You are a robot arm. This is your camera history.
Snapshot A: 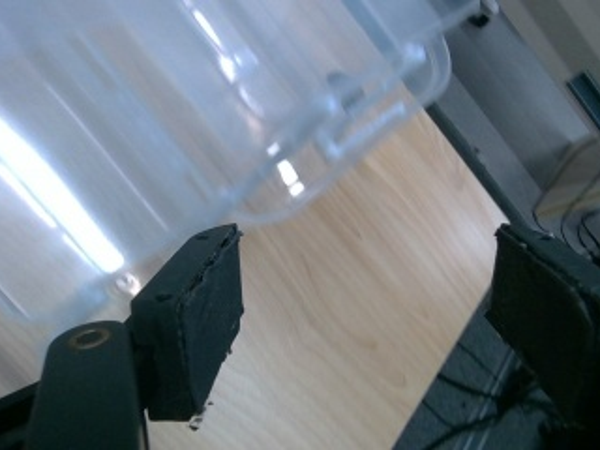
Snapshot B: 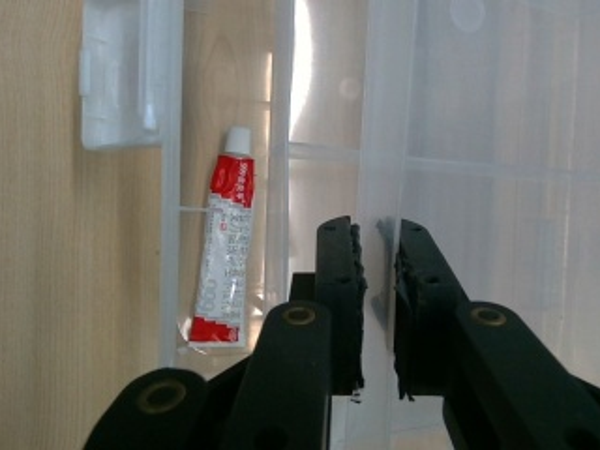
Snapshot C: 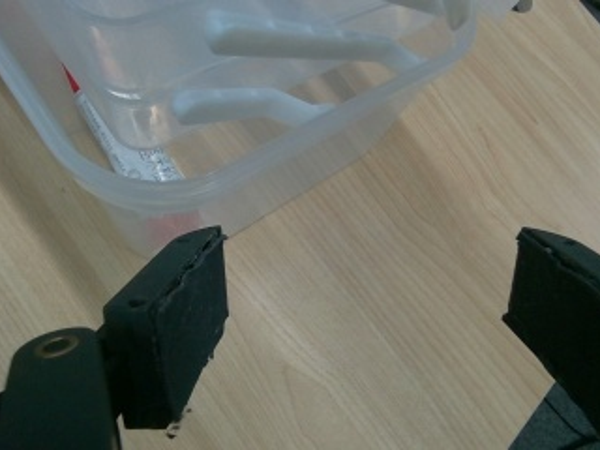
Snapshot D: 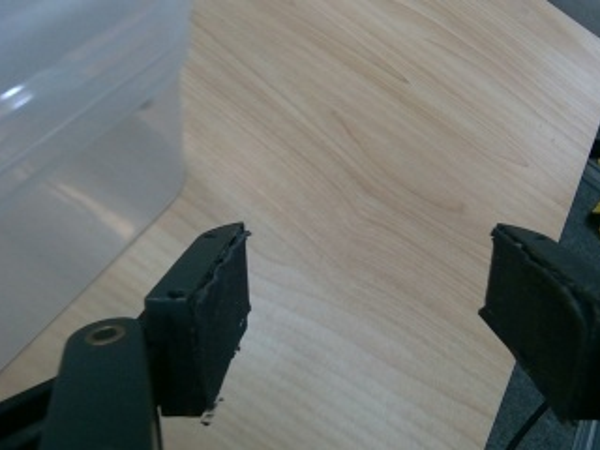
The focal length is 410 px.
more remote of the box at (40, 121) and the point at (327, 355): the point at (327, 355)
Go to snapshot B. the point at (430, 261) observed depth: 8.4 cm
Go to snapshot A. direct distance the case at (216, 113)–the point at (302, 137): 7.9 cm
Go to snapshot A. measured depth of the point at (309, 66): 39.3 cm
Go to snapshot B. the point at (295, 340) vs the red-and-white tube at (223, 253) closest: the point at (295, 340)
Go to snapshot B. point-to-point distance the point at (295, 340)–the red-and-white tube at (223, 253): 17.9 cm
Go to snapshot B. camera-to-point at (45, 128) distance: 22.5 cm
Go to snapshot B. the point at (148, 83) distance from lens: 15.1 cm
